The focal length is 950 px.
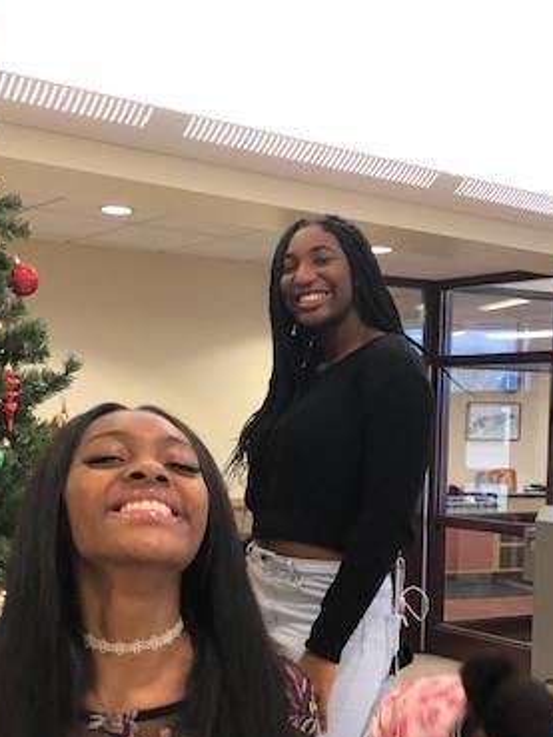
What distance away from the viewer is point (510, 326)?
7035 millimetres

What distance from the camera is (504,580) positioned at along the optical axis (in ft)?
23.1

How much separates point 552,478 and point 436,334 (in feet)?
4.50

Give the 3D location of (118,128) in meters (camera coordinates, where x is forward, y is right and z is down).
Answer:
(3.05, -0.50, -0.74)

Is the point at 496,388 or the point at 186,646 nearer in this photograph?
the point at 186,646

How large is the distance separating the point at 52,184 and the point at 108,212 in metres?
1.57

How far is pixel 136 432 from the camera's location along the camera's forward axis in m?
1.04

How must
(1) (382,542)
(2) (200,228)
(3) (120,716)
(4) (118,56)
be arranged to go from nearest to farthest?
(3) (120,716) → (1) (382,542) → (4) (118,56) → (2) (200,228)

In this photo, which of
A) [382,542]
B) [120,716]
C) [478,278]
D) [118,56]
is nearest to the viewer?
[120,716]

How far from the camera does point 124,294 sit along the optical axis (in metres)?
6.00

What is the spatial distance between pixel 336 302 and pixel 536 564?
4624mm

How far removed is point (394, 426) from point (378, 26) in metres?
2.39

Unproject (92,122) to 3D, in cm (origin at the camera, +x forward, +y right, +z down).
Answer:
(299, -57, -75)

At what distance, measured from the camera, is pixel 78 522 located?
1003 millimetres

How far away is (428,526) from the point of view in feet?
23.7

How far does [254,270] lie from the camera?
6.52 meters

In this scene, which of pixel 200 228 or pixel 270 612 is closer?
pixel 270 612

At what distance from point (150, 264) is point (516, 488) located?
10.5ft

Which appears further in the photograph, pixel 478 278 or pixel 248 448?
pixel 478 278

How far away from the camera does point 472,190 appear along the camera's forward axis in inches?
154

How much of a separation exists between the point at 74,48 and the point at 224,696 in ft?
7.65

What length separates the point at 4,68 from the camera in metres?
2.72

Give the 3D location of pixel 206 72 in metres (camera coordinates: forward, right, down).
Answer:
(3.16, -0.23, -0.94)
